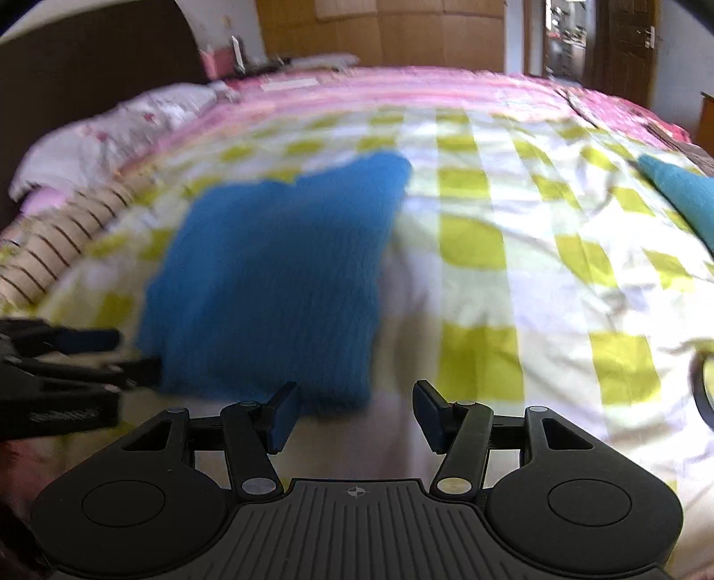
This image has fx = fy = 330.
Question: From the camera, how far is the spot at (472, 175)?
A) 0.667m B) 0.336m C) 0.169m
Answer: B

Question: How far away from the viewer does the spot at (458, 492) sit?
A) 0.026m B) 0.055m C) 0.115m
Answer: B

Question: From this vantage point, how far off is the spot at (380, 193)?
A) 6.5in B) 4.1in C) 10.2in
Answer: C

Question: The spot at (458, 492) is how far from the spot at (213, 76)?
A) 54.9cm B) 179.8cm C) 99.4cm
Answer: B

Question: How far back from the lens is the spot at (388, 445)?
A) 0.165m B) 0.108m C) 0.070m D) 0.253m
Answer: A

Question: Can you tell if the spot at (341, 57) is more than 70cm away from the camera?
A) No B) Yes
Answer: B

